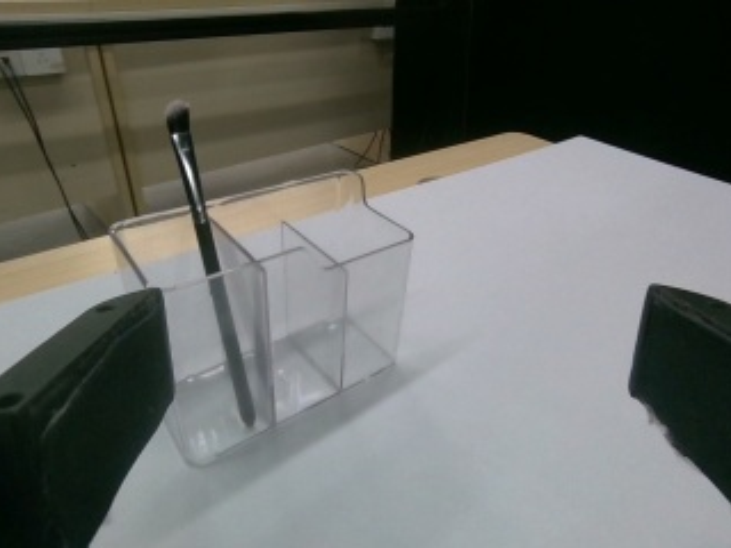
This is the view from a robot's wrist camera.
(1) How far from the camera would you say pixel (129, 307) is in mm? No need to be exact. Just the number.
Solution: 76
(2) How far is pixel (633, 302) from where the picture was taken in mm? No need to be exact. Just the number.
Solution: 359
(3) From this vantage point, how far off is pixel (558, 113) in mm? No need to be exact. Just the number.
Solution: 1271
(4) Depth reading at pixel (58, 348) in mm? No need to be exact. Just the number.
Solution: 65
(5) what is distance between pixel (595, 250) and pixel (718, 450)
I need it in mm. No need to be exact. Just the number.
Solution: 374
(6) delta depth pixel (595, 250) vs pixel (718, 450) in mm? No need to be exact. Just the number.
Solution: 344
